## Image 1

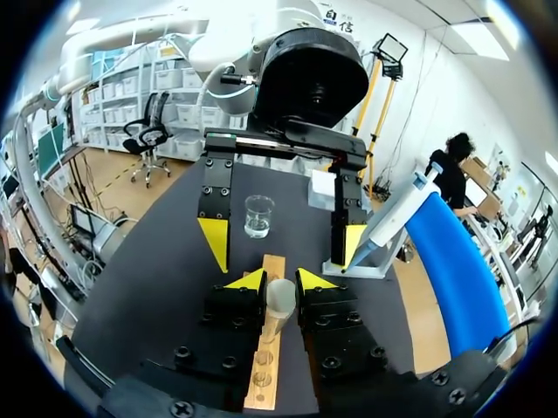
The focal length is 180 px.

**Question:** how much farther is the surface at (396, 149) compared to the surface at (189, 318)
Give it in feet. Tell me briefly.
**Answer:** 5.9 feet, approximately.

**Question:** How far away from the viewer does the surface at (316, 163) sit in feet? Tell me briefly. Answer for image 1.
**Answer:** 6.7 feet.

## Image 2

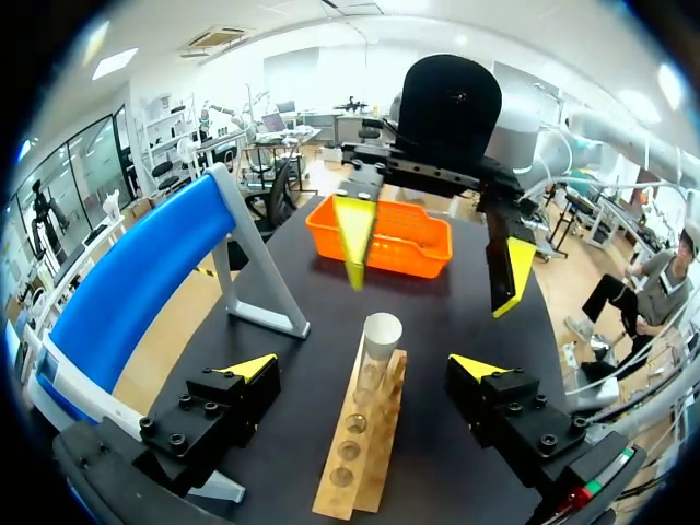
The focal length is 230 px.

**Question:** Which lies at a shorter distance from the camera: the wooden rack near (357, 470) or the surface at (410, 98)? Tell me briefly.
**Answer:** The surface at (410, 98) is closer to the camera.

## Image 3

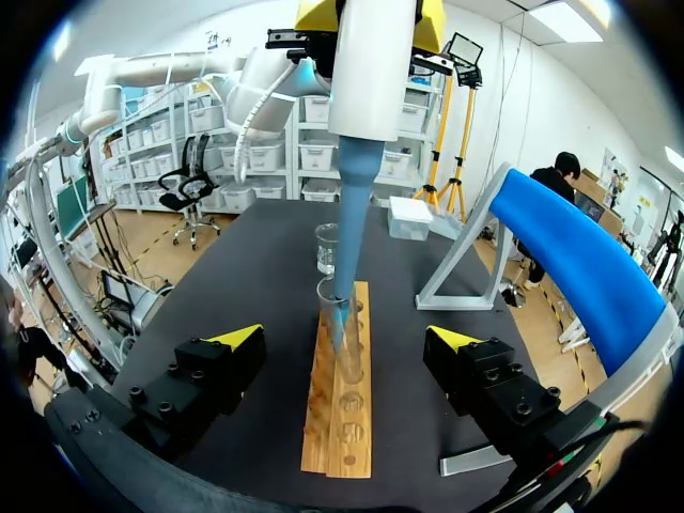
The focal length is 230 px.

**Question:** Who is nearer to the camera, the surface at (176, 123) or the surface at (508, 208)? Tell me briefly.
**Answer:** Should be the surface at (508, 208).

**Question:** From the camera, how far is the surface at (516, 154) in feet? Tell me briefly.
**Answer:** It's about 6.2 feet away.

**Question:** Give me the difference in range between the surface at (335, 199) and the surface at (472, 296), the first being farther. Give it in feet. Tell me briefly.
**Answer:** Depth difference is 5.3 feet.

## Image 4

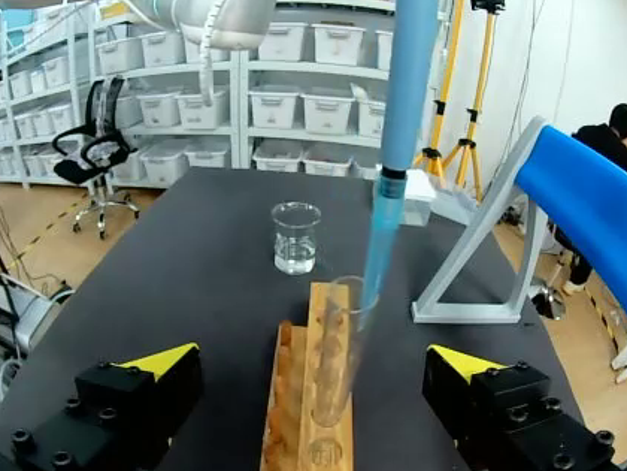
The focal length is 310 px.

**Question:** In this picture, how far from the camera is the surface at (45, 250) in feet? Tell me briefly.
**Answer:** I'd estimate 5.0 feet.

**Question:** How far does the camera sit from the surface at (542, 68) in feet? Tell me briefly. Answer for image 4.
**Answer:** 5.7 feet.

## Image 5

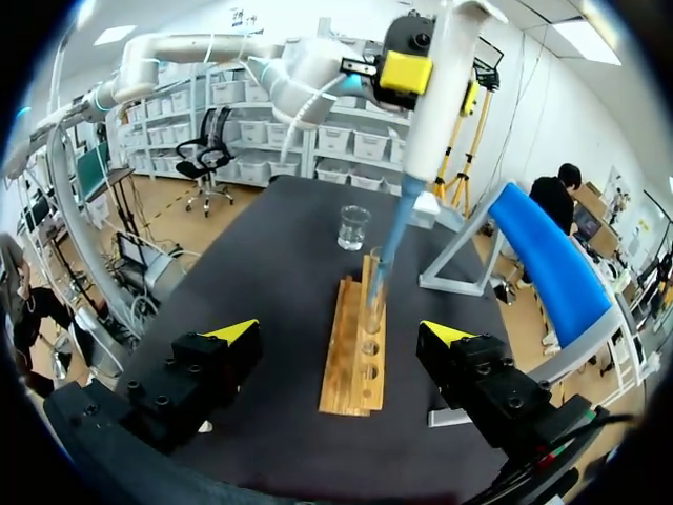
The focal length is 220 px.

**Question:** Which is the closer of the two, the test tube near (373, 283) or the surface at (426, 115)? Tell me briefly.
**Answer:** The surface at (426, 115) is the nearer one.

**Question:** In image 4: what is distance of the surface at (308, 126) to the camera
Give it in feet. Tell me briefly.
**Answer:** 5.8 feet, roughly.

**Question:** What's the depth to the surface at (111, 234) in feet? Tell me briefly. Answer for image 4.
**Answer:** It's roughly 5.7 feet from the lens.

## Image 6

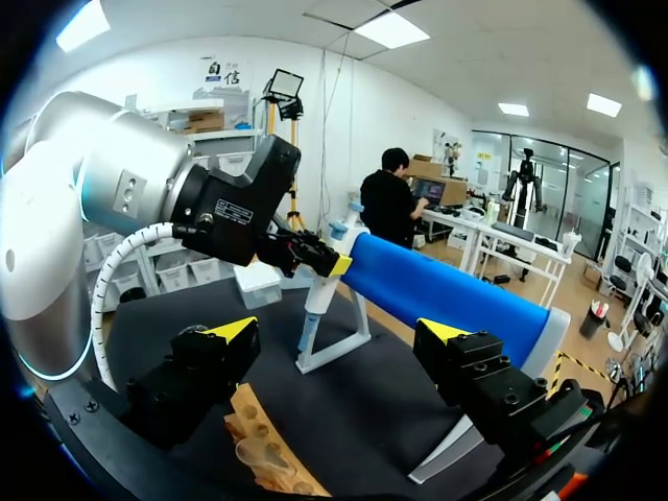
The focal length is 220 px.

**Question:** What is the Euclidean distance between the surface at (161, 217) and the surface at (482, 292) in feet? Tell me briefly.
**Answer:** About 0.8 feet apart.

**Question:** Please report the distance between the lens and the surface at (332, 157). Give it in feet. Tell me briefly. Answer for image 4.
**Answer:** Roughly 7.0 feet from the viewpoint.

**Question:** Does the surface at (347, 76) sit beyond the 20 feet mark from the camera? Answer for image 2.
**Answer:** Nope

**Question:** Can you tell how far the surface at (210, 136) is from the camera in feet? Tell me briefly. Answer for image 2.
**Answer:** Somewhere near 7.6 feet.

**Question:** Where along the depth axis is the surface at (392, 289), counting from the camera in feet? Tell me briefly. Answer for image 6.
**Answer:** The surface at (392, 289) sits about 0.7 feet away.

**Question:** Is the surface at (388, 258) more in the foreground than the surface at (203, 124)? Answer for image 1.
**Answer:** Yep

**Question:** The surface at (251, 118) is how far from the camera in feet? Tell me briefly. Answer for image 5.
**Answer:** 6.1 feet.

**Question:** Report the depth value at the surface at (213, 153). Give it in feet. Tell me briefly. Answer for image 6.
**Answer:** The surface at (213, 153) sits about 5.6 feet away.

